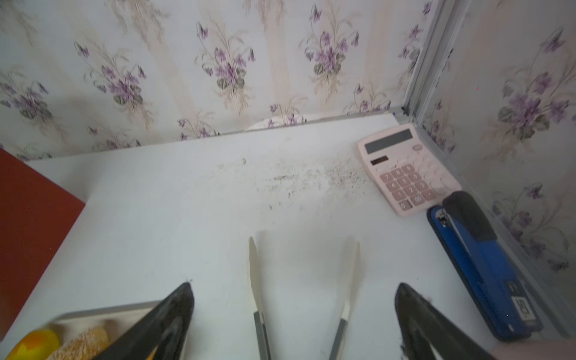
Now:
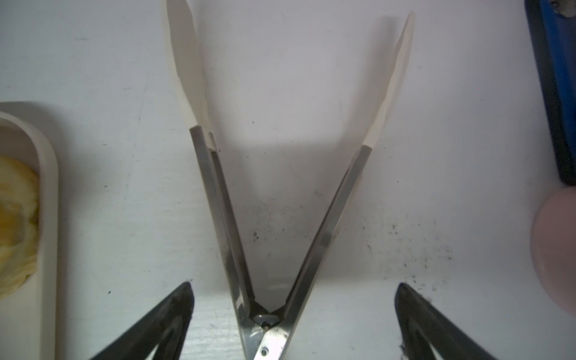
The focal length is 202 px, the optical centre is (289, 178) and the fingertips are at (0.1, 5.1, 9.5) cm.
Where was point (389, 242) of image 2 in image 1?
out of view
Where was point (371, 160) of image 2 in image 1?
[349, 330]
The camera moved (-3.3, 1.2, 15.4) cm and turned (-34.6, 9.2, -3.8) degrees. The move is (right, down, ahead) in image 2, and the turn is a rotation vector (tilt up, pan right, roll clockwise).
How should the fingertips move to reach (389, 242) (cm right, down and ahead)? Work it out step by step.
Match in image 1: out of view, so can't triangulate
Depth: about 14.1 cm
Right of the camera: about 7.0 cm
Down from the camera: about 4.1 cm
Offset = (right, down, depth) - fingertips = (7.0, 4.1, 14.1) - (0.1, 5.1, 9.5) = (6.9, -1.0, 4.6) cm
Is that point where the fingertips would close? no
